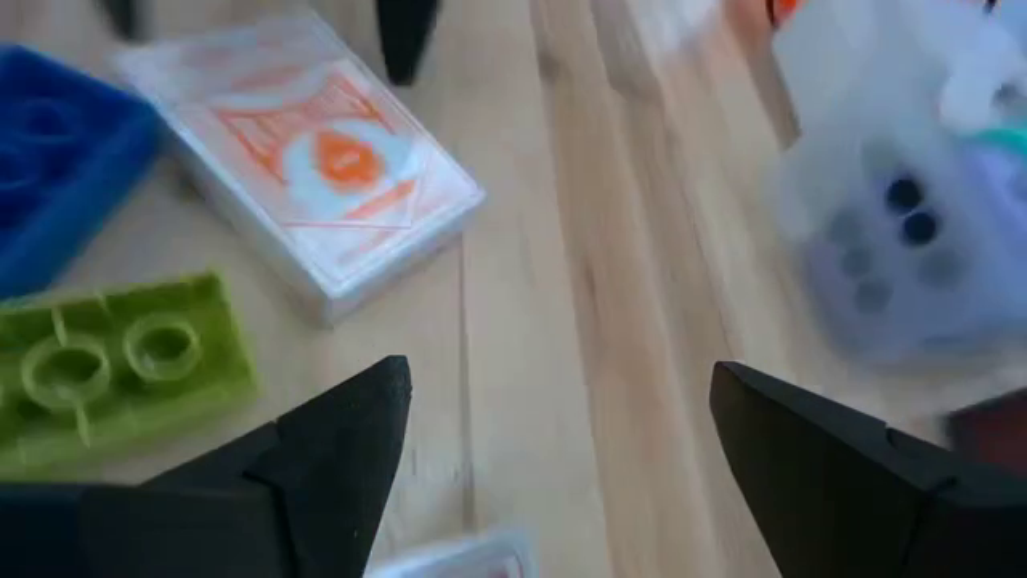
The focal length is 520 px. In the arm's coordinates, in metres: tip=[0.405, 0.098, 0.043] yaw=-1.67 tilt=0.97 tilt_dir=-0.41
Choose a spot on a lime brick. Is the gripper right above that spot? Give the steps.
Lime brick: pixel (111, 362)
Going straight down, the gripper lands at: (468, 446)
Gap right in the image: about -0.089 m
Gap up in the image: about 0.002 m
Image right, in the arm's axes = (cos(yaw), sin(yaw)) = (cos(-1.67), sin(-1.67)) = (-0.099, -0.995)
Image up, in the arm's axes = (-sin(yaw), cos(yaw)) = (0.995, -0.099)
Move = gap right * image right + gap up * image up = -0.089 * (-0.099, -0.995) + 0.002 * (0.995, -0.099) = (0.011, 0.088) m
Goal = tip + move = (0.405, 0.098) + (0.011, 0.088) = (0.416, 0.186) m
Distance to move = sqrt(0.011^2 + 0.088^2) = 0.089 m
Lined up (within 0.02 m)? 0.089 >= 0.02, so no
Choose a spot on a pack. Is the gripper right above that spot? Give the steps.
Pack: pixel (305, 161)
Going straight down, the gripper lands at: (468, 446)
Gap right in the image: about -0.062 m
Gap up in the image: about 0.071 m
Image right, in the arm's axes = (cos(yaw), sin(yaw)) = (cos(-1.67), sin(-1.67)) = (-0.099, -0.995)
Image up, in the arm's axes = (-sin(yaw), cos(yaw)) = (0.995, -0.099)
Move = gap right * image right + gap up * image up = -0.062 * (-0.099, -0.995) + 0.071 * (0.995, -0.099) = (0.077, 0.055) m
Goal = tip + move = (0.405, 0.098) + (0.077, 0.055) = (0.482, 0.153) m
Distance to move = sqrt(0.077^2 + 0.055^2) = 0.095 m
Lined up (within 0.02 m)? 0.095 >= 0.02, so no
